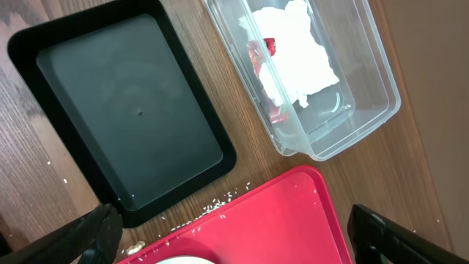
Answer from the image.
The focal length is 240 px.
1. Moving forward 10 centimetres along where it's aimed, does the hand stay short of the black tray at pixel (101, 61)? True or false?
True.
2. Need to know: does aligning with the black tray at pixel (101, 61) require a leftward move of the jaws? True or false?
True.
